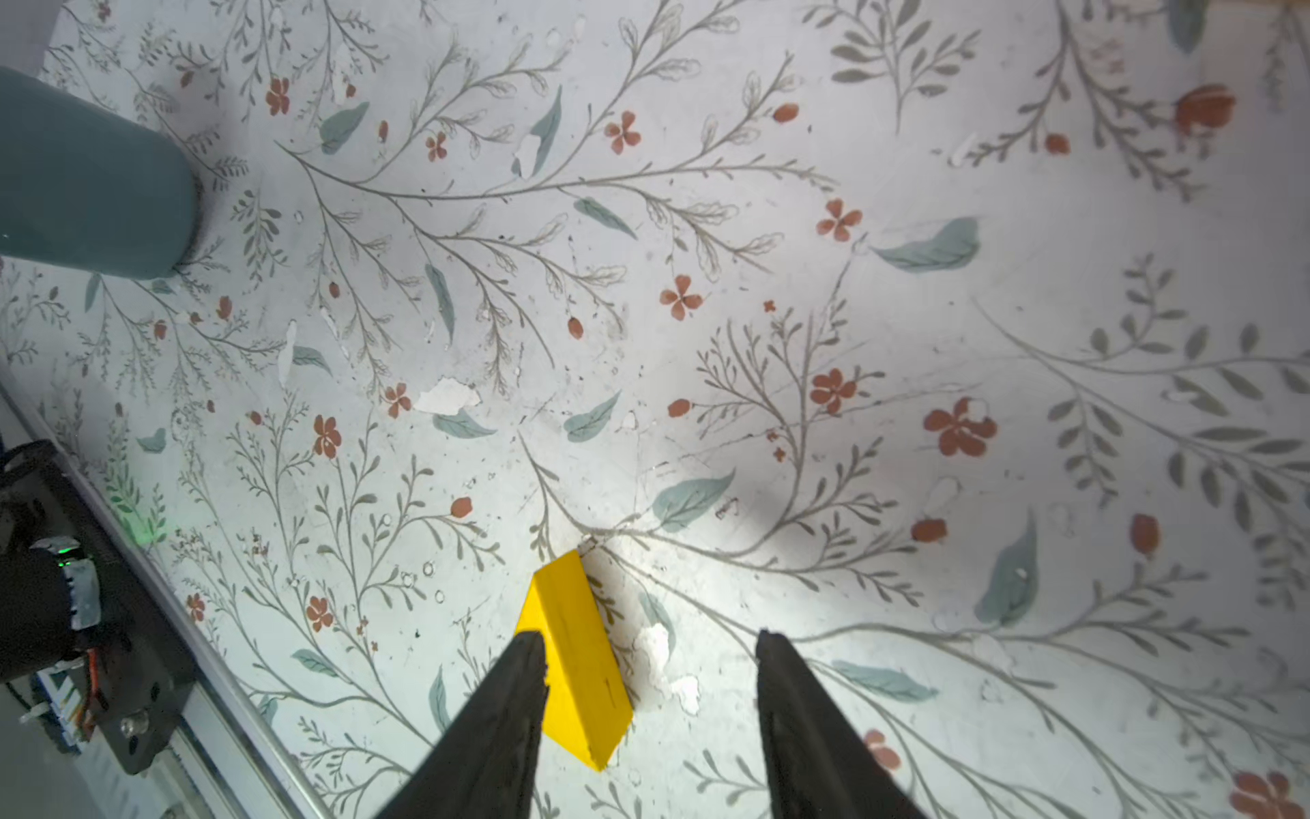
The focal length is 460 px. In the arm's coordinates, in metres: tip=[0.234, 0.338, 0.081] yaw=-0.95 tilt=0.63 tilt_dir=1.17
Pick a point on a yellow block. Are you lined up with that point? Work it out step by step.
Yellow block: at (589, 709)
Going straight down, the gripper lands at: (715, 570)
Gap right in the picture ≈ -0.035 m
Gap up in the picture ≈ -0.037 m
Picture right, in the arm's axes = (cos(yaw), sin(yaw)) = (cos(-0.95), sin(-0.95)) = (0.582, -0.813)
Picture up, in the arm's axes = (-sin(yaw), cos(yaw)) = (0.813, 0.582)
Move = gap right × picture right + gap up × picture up = -0.035 × (0.582, -0.813) + (-0.037) × (0.813, 0.582) = (-0.050, 0.007) m
Goal = tip + move = (0.234, 0.338) + (-0.050, 0.007) = (0.184, 0.345) m
Distance to move = √((-0.050)² + 0.007²) = 0.050 m
Lined up (within 0.02 m)? 0.050 ≥ 0.02, so no
